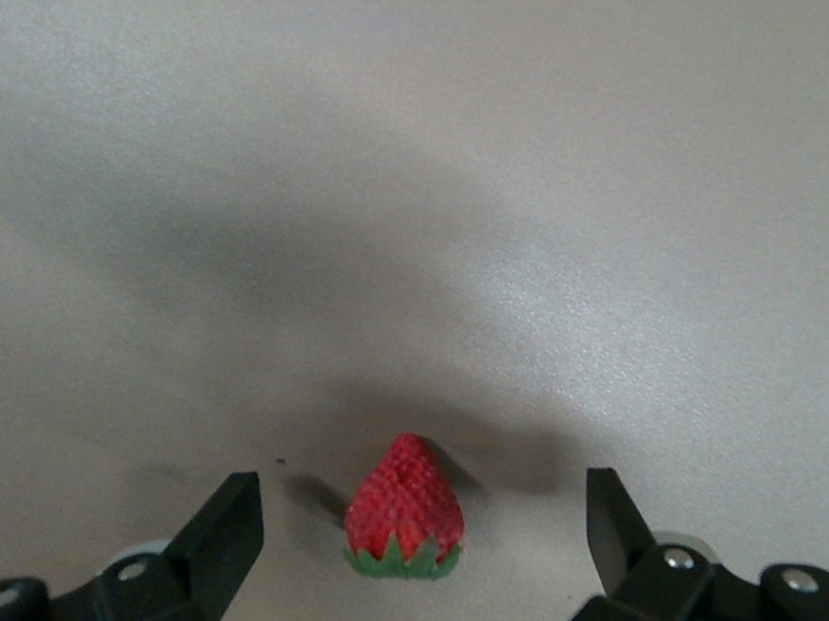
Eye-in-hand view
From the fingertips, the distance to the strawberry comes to 2.7 cm.
